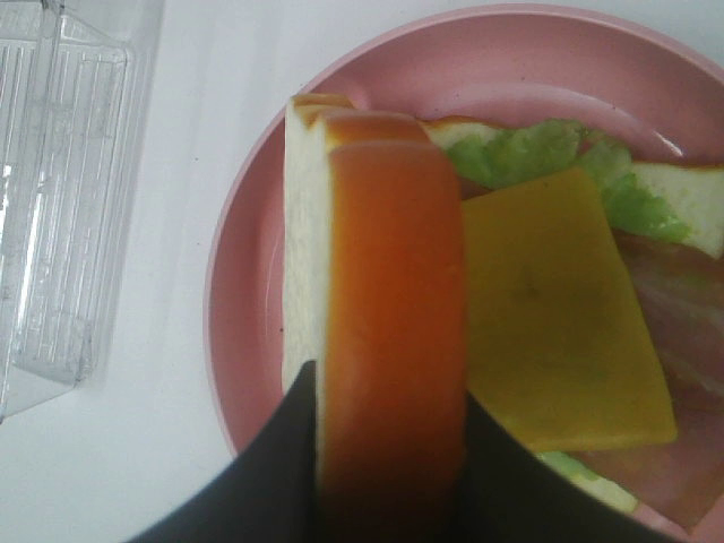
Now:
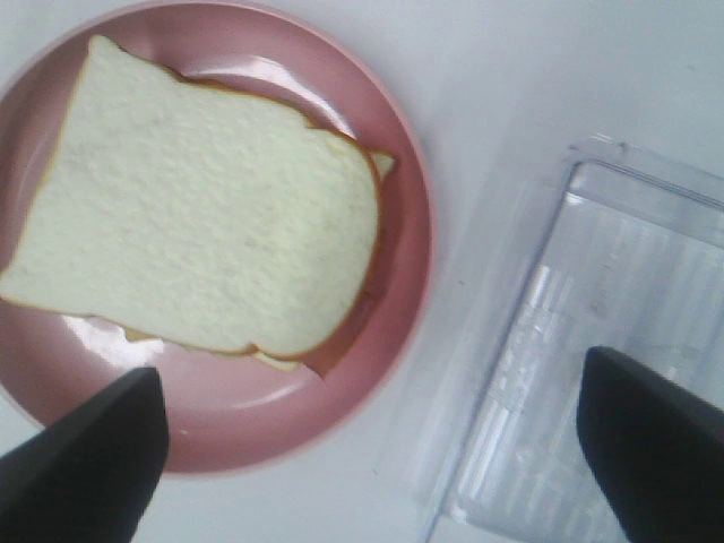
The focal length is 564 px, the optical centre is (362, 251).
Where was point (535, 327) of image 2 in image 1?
out of view
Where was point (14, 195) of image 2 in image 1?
[255, 290]
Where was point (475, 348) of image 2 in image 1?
out of view
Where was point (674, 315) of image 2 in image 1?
out of view
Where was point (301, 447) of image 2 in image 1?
out of view
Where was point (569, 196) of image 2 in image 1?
out of view
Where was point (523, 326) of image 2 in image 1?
out of view
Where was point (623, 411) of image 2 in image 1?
on the gripper
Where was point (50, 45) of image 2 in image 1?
[269, 125]
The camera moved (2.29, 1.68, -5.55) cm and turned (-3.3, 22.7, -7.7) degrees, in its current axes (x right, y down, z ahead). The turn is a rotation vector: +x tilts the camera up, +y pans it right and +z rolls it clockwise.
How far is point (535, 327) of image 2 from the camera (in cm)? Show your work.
Match in image 1: out of view, so can't triangulate
Estimated depth ≈ 28.0 cm
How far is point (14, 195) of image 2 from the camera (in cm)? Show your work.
Match in image 1: (255, 290)
Lens distortion: small
With the camera's turn undone = (255, 290) rotated by (3.3, -22.7, 7.7) degrees = (-12, 227)
Disparity in y = 227 - 195 = 32 px
Pixels from centre = 227 - 251 = -24 px
Depth = (focal length * move down - pixels from centre * move ahead) / disparity = (564 * 1.68 - (-24) * (-5.55)) / 32 = (947.52 - 133.2) / 32 = 814.32 / 32 = 25.4 cm
